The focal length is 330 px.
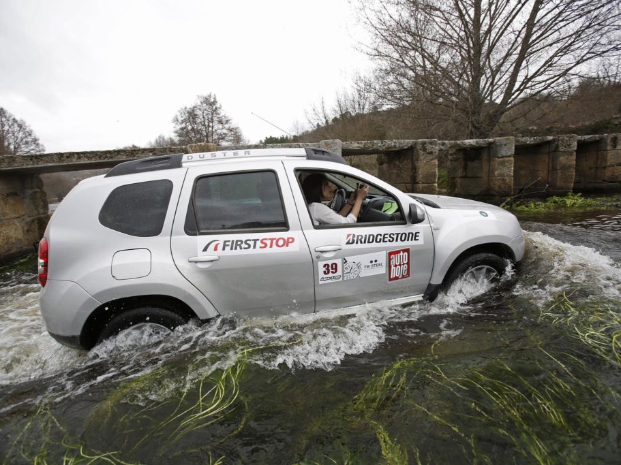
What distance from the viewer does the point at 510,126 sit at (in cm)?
1341

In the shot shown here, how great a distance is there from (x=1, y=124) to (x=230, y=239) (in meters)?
42.3

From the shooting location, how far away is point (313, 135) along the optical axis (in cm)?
1906

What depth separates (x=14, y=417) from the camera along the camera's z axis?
2.25 m

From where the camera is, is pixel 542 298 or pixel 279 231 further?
pixel 542 298

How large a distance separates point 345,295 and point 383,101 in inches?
489

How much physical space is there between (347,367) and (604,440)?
154 cm

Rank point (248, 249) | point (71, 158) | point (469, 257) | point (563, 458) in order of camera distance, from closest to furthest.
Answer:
point (563, 458) < point (248, 249) < point (469, 257) < point (71, 158)

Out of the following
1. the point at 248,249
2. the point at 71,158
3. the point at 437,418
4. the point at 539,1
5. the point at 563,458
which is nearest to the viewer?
the point at 563,458

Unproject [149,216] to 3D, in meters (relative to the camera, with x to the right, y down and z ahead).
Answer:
(-1.29, -0.13, 2.68)

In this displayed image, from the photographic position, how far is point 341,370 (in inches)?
103

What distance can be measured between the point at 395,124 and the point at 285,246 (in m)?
13.0

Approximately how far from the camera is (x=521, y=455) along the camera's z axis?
1774mm

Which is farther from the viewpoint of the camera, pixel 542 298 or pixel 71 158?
pixel 71 158

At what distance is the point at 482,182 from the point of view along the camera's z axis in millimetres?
9482

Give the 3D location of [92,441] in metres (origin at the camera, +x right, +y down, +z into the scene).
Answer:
(-1.33, 1.28, 2.04)

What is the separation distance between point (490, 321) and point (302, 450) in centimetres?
219

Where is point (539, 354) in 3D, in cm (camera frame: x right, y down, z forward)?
(176, 93, 257)

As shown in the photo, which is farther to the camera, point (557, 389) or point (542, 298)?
point (542, 298)

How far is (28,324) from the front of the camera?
3759mm

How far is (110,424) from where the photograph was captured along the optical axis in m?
2.16

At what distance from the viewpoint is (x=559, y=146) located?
9.72m

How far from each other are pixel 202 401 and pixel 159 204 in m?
1.53
